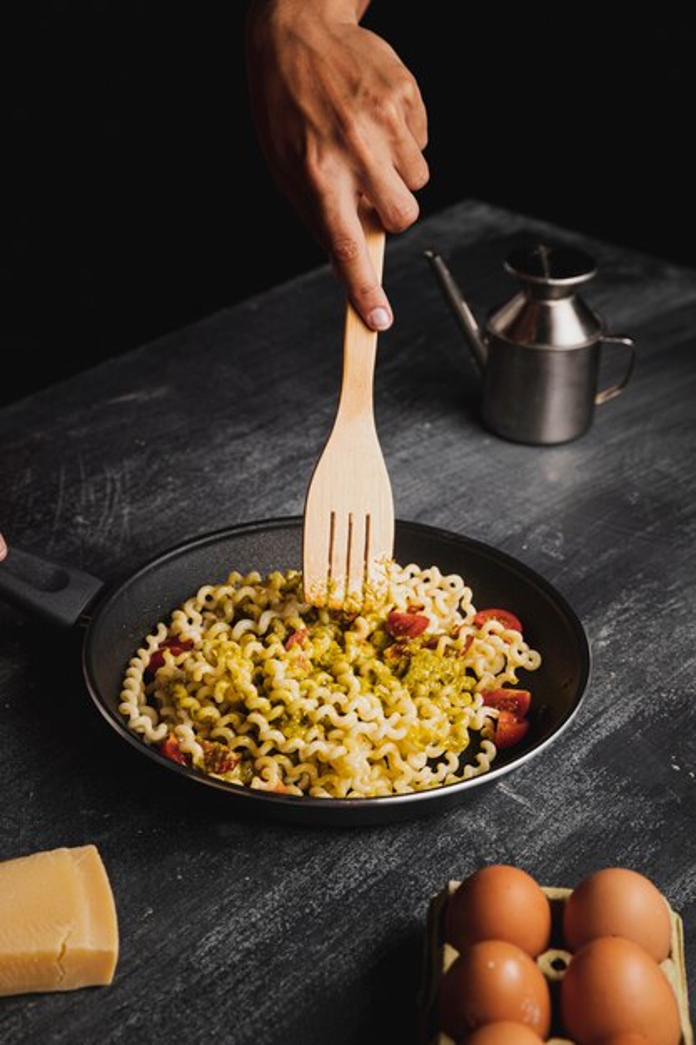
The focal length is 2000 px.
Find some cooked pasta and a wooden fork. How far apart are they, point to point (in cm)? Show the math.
Cooked pasta: at (326, 686), depth ~ 104.1 cm
Wooden fork: at (351, 478), depth ~ 108.0 cm
Gap across the image ~ 11.0 cm
Depth gap = 108.0 - 104.1 = 3.9 cm
Distance = sqrt(gap across the image**2 + depth gap**2) = sqrt(11.0**2 + 3.9**2) = 11.7 cm
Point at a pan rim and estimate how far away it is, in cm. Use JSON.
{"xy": [337, 802], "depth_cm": 93.9}
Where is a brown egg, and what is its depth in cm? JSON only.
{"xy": [618, 995], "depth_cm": 83.0}
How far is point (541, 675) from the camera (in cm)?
107.6
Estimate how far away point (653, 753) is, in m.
1.047
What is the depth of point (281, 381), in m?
1.404
